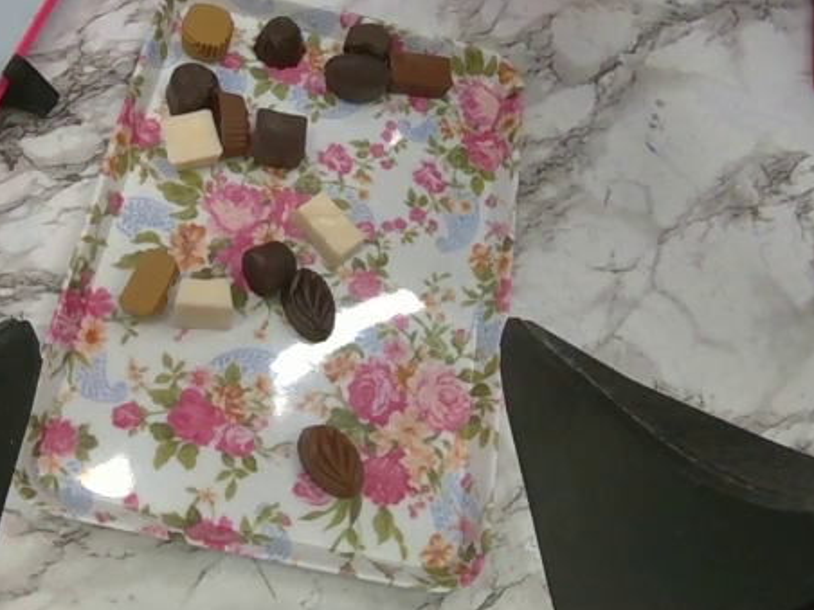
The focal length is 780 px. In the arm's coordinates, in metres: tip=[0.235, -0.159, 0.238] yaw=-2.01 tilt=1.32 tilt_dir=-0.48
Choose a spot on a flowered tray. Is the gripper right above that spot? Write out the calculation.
Flowered tray: pixel (161, 443)
Spot straight below the gripper: (203, 495)
Offset right in the image ≈ -0.020 m
Offset up in the image ≈ 0.022 m
Image right, in the arm's axes = (cos(yaw), sin(yaw)) = (cos(-2.01), sin(-2.01)) = (-0.425, -0.905)
Image up, in the arm's axes = (-sin(yaw), cos(yaw)) = (0.905, -0.425)
Move = offset right · image right + offset up · image up = -0.020 · (-0.425, -0.905) + 0.022 · (0.905, -0.425) = (0.028, 0.009) m
Target = tip + move = (0.235, -0.159) + (0.028, 0.009) = (0.263, -0.150) m
Distance to move = √(0.028² + 0.009²) = 0.029 m
Lined up (within 0.02 m)? 0.029 ≥ 0.02, so no
